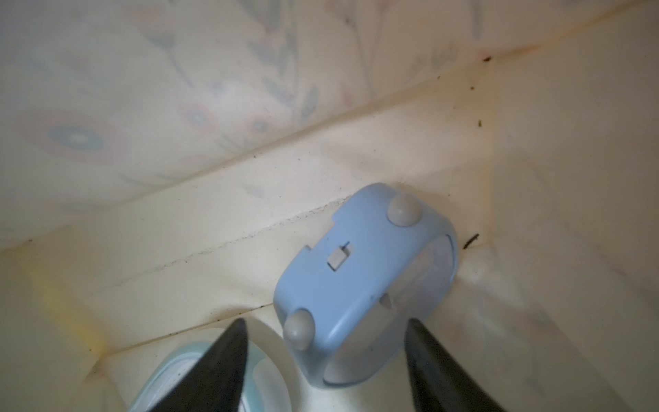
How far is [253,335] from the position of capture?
185 mm

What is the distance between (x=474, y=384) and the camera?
64 mm

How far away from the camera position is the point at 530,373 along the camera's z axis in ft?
0.447

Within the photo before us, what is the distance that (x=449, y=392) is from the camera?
0.062 metres

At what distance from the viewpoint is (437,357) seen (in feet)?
0.238

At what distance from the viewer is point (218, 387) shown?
0.072 metres

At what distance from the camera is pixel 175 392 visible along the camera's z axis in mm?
60

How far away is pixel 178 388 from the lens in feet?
0.202

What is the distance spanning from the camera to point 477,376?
0.465 feet
